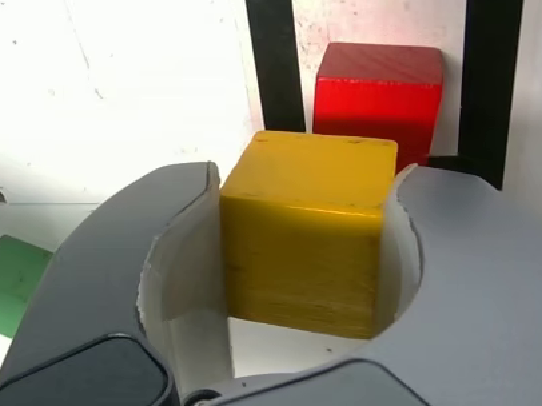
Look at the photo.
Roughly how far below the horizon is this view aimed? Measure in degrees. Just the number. 55
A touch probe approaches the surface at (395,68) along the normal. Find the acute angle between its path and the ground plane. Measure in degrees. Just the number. 1
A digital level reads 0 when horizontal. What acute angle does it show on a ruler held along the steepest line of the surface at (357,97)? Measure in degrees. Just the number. 3
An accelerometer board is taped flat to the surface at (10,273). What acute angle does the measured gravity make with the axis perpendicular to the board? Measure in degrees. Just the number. 89
